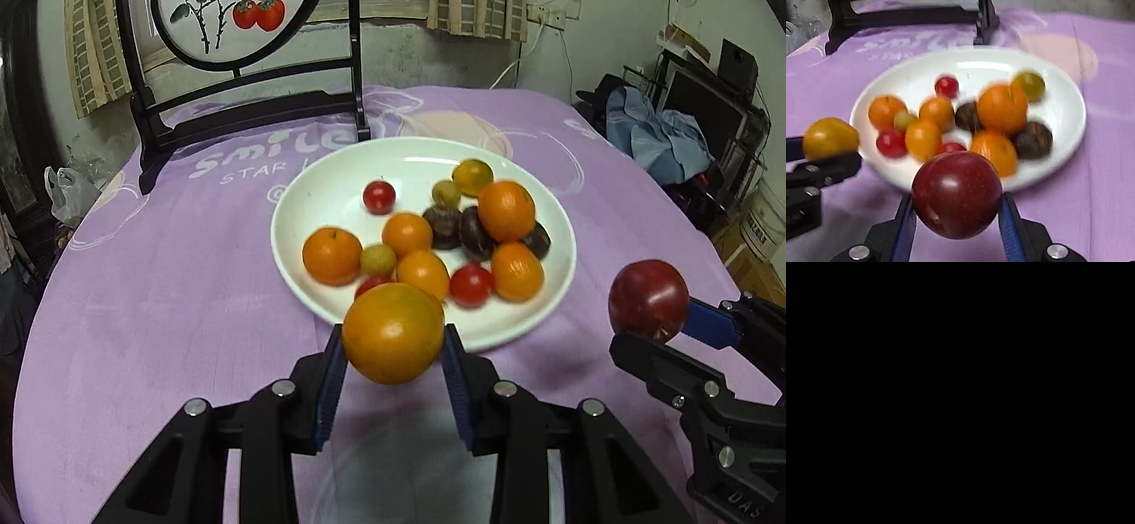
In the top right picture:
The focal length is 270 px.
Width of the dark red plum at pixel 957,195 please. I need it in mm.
37 millimetres
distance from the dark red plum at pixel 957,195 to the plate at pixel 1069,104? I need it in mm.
226 millimetres
